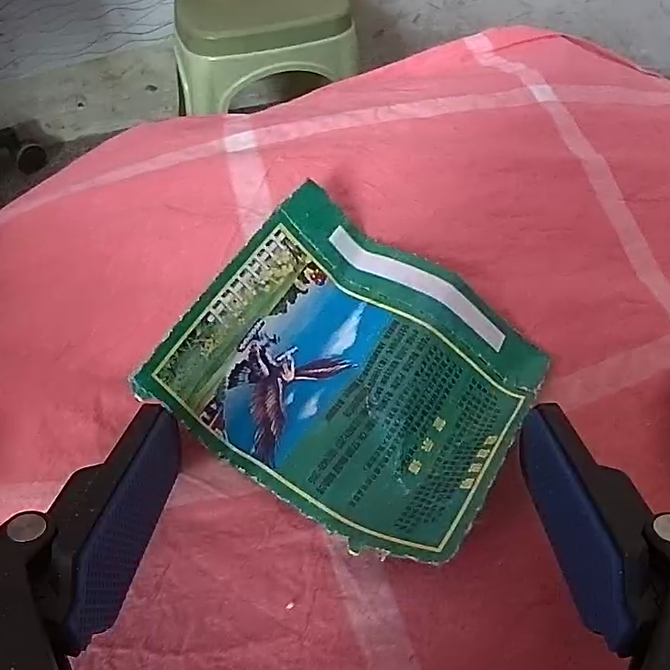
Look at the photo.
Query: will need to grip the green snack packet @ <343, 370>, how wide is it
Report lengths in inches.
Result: approx. 2.8 inches
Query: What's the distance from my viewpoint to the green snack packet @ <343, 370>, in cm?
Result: approx. 11.4 centimeters
